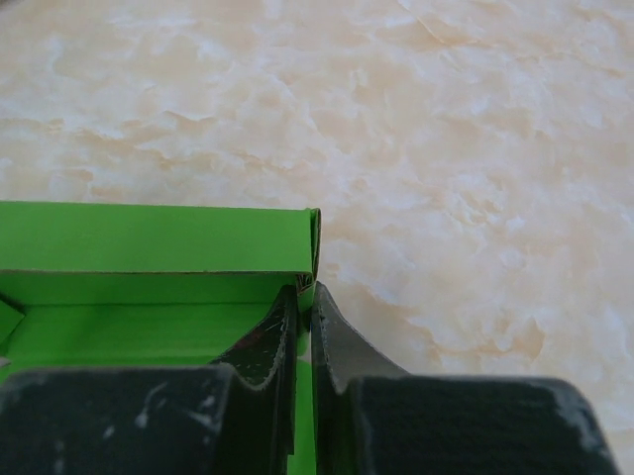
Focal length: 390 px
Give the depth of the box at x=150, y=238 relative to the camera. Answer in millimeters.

The depth is 105 millimeters.

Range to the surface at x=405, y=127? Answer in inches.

I'd estimate 9.2 inches.

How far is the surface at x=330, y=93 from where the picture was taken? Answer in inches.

Its depth is about 9.3 inches.

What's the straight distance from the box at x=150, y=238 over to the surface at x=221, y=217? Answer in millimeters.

roughly 20 millimeters

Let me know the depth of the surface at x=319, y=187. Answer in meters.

The camera is 0.212 meters from the surface at x=319, y=187.

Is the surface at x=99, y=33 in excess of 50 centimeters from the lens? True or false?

false

